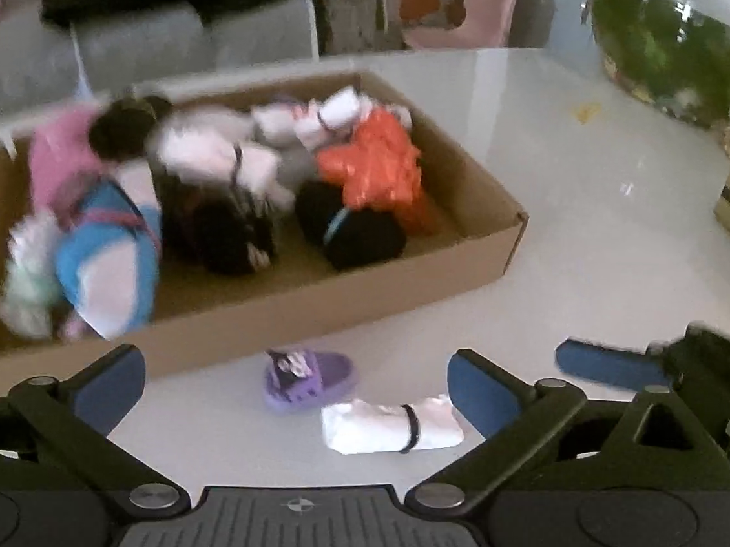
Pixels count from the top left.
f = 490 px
small purple shoe pixel:
x=309, y=378
